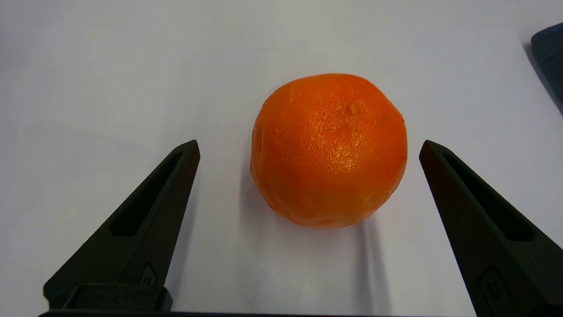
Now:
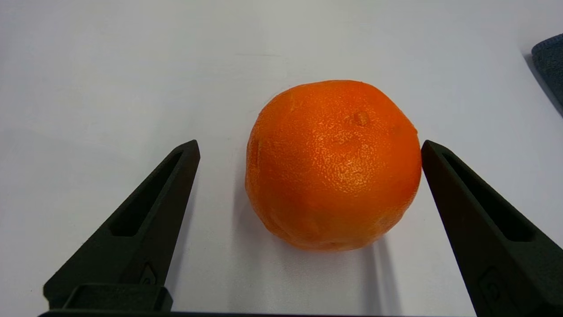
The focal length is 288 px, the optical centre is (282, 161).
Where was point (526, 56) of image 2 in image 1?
[525, 45]
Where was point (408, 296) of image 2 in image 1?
[395, 272]
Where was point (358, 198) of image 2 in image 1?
[348, 179]
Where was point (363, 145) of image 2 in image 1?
[353, 133]
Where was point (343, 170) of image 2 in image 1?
[334, 154]
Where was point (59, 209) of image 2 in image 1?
[85, 189]
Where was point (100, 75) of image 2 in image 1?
[115, 67]
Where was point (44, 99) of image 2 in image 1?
[66, 89]
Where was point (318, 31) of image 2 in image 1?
[320, 22]
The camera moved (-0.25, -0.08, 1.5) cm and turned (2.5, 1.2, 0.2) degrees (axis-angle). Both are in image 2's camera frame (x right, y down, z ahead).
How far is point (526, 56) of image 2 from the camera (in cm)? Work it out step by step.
Same point in image 1: (525, 45)
Lens distortion: small
Corrected for the turn = (525, 45) rotated by (-2.5, -1.2, -0.2) degrees = (511, 60)
Disparity in x = 511 − 526 = -15 px
Pixels from centre = 511 − 282 = 229 px
Depth = (focal length × move right − pixels from centre × move ahead) ÷ disparity = (288 × (-0.25) − 229 × 1.5) ÷ (-15) = (-72 − 343.5) ÷ (-15) = -415.5 ÷ (-15) = 27.7 cm
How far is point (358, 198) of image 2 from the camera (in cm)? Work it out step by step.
Same point in image 1: (348, 179)
Lens distortion: small
Corrected for the turn = (348, 179) rotated by (-2.5, -1.2, -0.2) degrees = (342, 191)
Disparity in x = 342 − 358 = -16 px
Pixels from centre = 342 − 282 = 60 px
Depth = (focal length × move right − pixels from centre × move ahead) ÷ disparity = (288 × (-0.25) − 60 × 1.5) ÷ (-16) = (-72 − 90) ÷ (-16) = -162 ÷ (-16) = 10.1 cm
